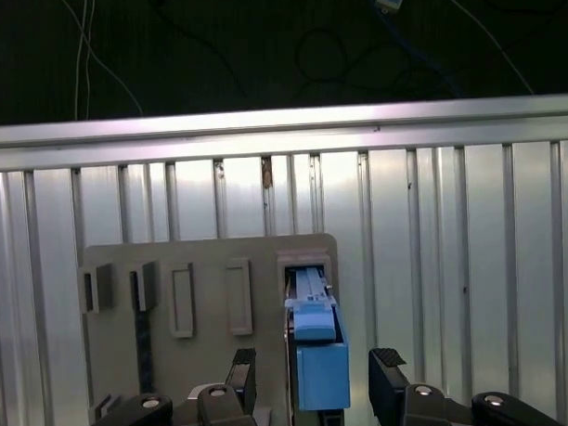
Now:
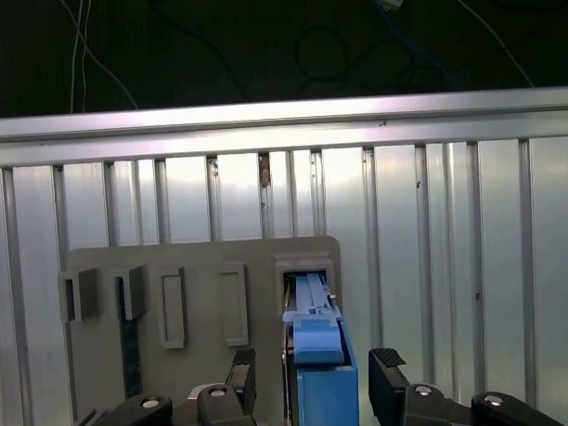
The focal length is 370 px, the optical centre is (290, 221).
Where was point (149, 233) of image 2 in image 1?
[160, 231]
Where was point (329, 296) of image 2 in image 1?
[326, 287]
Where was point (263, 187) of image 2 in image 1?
[265, 188]
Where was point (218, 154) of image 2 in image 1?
[224, 158]
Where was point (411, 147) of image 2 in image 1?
[403, 151]
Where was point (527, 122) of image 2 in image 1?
[510, 128]
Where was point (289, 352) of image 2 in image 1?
[290, 331]
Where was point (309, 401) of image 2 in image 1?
[307, 373]
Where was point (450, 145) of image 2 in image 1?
[439, 149]
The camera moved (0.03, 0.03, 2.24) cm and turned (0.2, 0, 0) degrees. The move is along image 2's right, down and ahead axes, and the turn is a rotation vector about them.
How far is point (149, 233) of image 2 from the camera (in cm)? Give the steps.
Match in image 1: (160, 231)
Lens distortion: small
With the camera's turn undone = (160, 231) rotated by (-0.2, 0, 0) degrees = (160, 232)
Disparity in x = 160 - 149 = 11 px
Pixels from centre = 160 - 290 = -130 px
Depth = (focal length · move right - pixels from centre · move ahead) / disparity = (370 · 0.03 - (-130) · 2.24) / 11 = (11.1 - (-291.2)) / 11 = 302.3 / 11 = 27.5 cm
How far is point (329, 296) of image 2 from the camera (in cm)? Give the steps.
Match in image 1: (326, 287)
Lens distortion: small
With the camera's turn undone = (326, 287) rotated by (-0.2, 0, 0) degrees = (326, 288)
Disparity in y = 288 - 296 = -8 px, too small to triangulate
Depth by eye ≈ 18.2 cm
